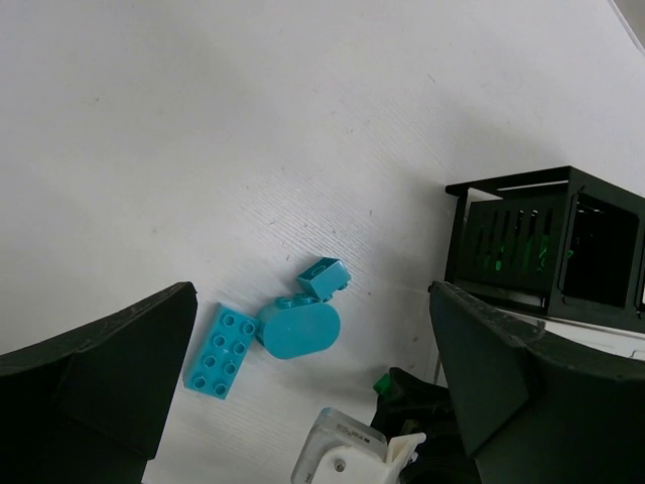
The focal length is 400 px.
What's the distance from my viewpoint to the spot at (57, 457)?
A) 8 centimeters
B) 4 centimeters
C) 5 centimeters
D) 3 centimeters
A
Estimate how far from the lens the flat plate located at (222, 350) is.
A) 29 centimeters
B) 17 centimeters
A
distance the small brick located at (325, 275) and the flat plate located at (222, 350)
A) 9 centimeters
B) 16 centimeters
A
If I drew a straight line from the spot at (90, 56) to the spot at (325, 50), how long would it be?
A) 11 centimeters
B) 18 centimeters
B
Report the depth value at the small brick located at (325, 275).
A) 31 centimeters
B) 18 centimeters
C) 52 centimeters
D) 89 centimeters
A
